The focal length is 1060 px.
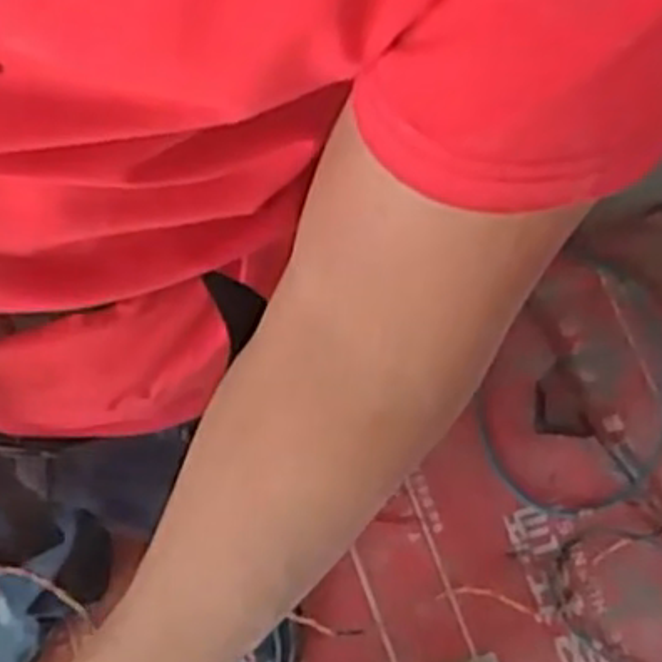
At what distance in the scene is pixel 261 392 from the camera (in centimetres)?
37.4

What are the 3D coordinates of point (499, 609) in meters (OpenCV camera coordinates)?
(0.228, 0.379, 1.434)

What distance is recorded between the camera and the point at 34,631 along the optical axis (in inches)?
51.22

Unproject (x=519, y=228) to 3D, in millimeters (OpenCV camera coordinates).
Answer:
(51, -27, 305)

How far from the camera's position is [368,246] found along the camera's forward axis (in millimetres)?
314

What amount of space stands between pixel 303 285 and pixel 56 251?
0.090 m

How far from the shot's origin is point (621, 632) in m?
1.449

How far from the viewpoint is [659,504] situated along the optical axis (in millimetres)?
1529

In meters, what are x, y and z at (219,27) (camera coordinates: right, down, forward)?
(-0.027, -0.071, 0.261)

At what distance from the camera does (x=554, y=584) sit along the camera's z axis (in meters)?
1.475

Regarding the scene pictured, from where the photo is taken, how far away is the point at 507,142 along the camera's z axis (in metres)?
0.276

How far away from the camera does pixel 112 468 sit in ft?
2.048

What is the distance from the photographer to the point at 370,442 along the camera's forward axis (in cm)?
34.7

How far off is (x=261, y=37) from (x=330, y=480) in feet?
0.498
